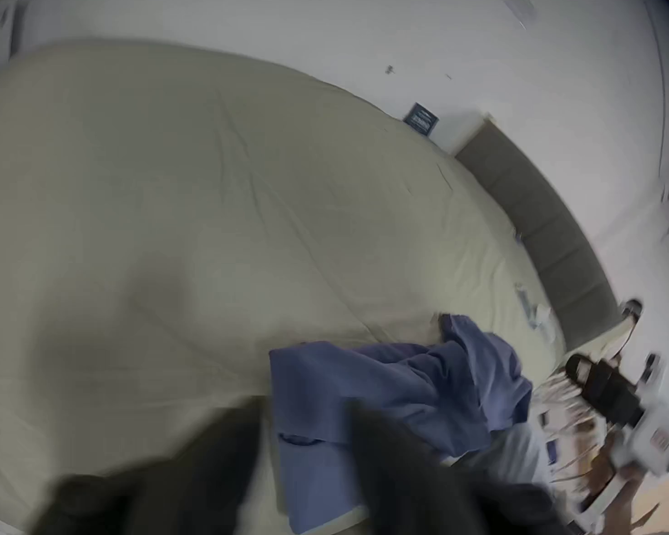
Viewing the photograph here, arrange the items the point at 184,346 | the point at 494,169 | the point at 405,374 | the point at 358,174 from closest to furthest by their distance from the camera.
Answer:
the point at 184,346
the point at 405,374
the point at 358,174
the point at 494,169

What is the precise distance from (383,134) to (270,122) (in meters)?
0.410

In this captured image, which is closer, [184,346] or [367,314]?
[184,346]

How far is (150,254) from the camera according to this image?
16.5cm

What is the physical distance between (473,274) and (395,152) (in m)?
0.364

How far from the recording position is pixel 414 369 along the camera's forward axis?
192 millimetres

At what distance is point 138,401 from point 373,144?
2.048 ft

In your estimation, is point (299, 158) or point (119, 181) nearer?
point (119, 181)

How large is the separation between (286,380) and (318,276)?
123 millimetres

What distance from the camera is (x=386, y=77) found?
93.2 cm

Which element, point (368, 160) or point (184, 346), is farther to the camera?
point (368, 160)

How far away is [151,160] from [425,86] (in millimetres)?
1243

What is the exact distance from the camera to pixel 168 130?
25.0 cm

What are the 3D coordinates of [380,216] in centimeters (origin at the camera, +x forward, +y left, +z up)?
(38.0, -6.9, 7.7)

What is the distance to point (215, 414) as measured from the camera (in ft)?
0.437

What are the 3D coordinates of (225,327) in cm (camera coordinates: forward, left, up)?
(16.9, 7.8, -4.2)

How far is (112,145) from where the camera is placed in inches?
7.63

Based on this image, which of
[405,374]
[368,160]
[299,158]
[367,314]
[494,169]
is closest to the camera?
[405,374]

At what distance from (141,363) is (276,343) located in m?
0.098

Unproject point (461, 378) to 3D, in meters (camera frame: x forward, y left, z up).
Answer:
(0.197, -0.114, -0.094)

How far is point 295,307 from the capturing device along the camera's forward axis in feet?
0.695

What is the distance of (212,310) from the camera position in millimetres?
171

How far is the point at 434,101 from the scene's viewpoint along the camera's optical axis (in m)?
1.061
